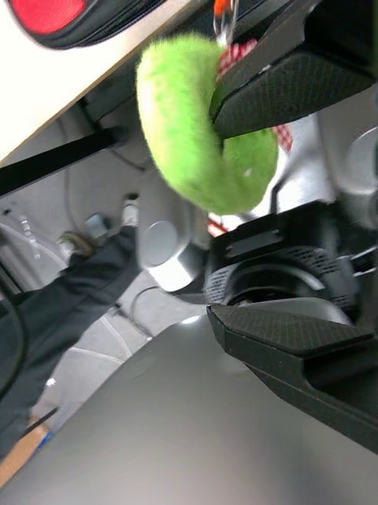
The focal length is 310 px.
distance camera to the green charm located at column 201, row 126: 0.093 meters.
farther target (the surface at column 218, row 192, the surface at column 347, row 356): The surface at column 218, row 192.
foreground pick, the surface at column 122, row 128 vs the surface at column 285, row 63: The surface at column 285, row 63.
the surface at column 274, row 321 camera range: 0.085 meters.
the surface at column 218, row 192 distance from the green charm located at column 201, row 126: 0.023 meters.
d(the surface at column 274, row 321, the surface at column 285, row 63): 0.062 meters.
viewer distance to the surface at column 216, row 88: 0.084 meters.
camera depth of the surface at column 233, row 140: 0.103 meters.
